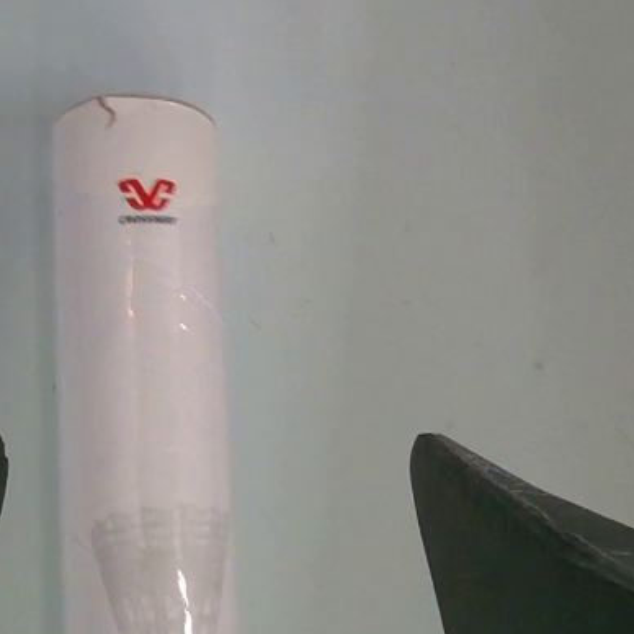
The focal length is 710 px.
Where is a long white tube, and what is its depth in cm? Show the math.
Location: (139, 322)
Endpoints: (60, 428), (226, 423)
Size in the image = √((226 - 60)² + (428 - 423)²) = 166 px
Real size ≈ 5.9 cm
Distance from the camera = focal length × real size / size in the image = 710 × 5.9 / 166 = 25.2 cm
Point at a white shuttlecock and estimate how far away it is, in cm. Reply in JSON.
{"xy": [159, 546], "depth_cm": 23.4}
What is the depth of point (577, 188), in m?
0.360
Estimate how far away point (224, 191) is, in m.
0.324
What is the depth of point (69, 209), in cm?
25.4
